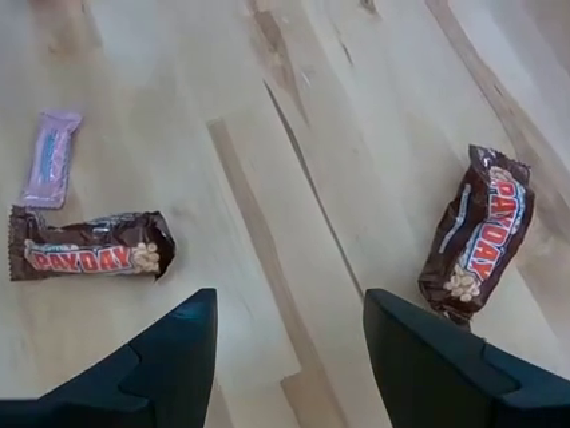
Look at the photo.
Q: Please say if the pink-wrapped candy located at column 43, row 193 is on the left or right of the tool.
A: left
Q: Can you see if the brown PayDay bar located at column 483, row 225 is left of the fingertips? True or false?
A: False.
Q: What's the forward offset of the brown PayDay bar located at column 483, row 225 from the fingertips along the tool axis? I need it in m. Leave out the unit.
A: 0.111
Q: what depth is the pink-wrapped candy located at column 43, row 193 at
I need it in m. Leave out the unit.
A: 0.255
